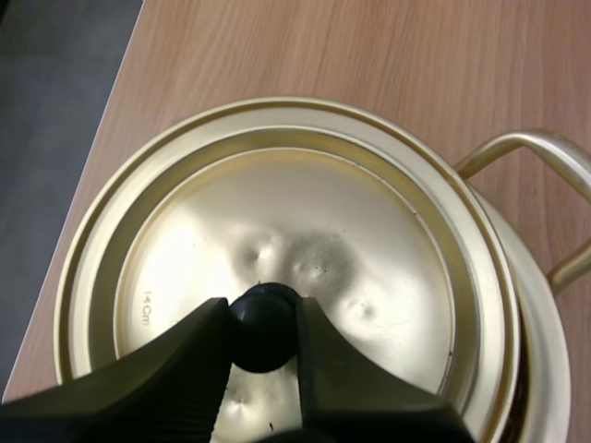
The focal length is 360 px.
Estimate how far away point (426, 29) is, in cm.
22.9
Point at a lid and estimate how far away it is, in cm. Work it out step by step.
Position in the image: (310, 196)
Endpoints: (82, 224), (511, 286)
Size in pixels = √((511 − 82)² + (286 − 224)²) = 433 px
Actual size ≈ 16.4 cm
Depth = focal length × actual size / size in pixels = 360 × 16.4 / 433 = 13.6 cm
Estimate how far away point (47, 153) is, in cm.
124.7
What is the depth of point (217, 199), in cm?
15.6
